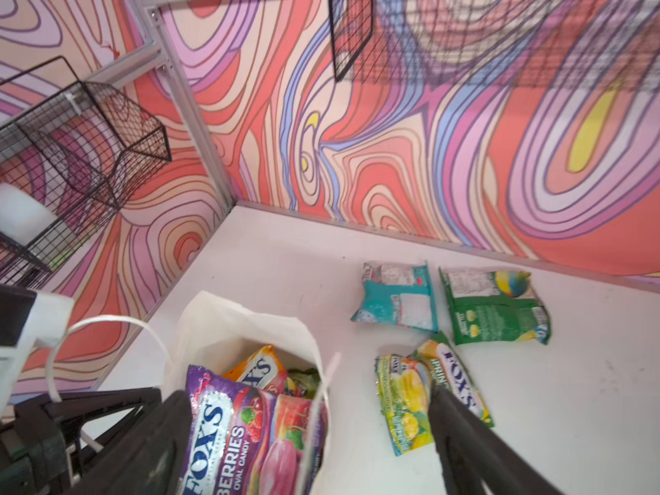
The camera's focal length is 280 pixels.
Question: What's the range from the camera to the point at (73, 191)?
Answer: 445 mm

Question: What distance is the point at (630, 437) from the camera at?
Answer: 405 mm

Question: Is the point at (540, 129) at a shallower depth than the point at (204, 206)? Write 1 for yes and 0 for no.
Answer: 1

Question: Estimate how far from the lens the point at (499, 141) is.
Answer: 488 mm

